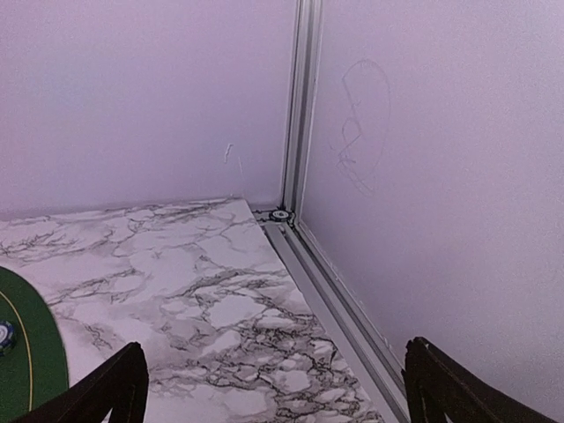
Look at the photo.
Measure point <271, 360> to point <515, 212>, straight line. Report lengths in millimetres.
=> 223 millimetres
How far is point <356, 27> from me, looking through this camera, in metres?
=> 0.312 metres
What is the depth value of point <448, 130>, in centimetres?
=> 21.5 centimetres
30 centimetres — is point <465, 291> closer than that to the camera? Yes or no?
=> yes
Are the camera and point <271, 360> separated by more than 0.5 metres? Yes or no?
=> no
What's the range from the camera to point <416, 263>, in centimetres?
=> 26.9 centimetres
